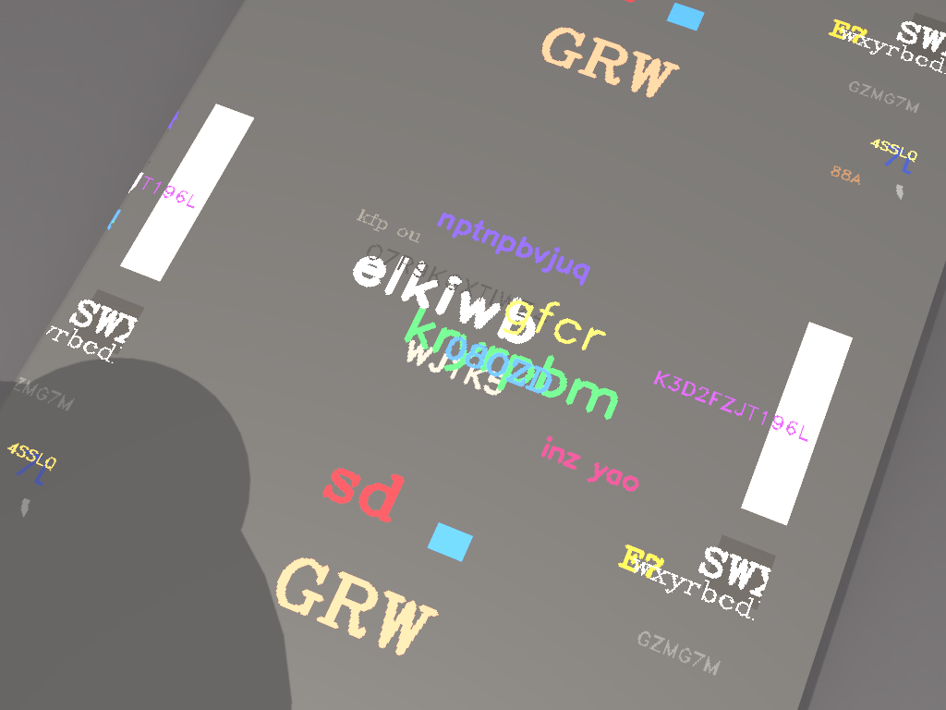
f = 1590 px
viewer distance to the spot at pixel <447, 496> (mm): 269
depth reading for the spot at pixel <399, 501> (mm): 268
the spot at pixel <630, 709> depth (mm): 253
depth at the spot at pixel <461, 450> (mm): 272
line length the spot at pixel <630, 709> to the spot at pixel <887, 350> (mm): 80
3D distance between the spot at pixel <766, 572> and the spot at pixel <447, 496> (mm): 55
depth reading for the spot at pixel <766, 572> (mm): 264
